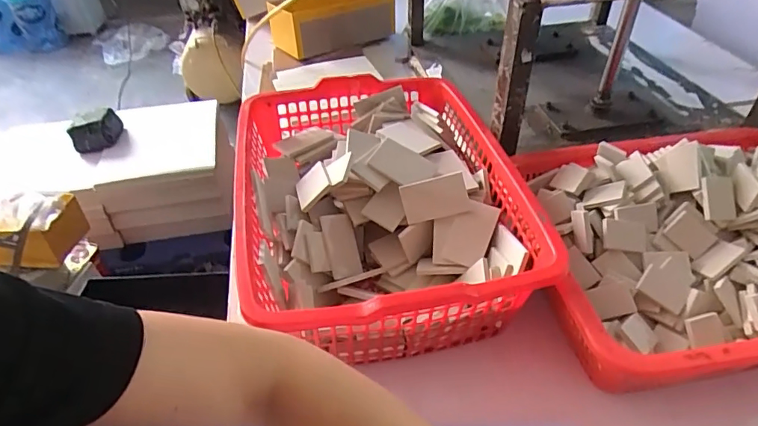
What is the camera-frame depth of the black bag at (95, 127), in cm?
156.8
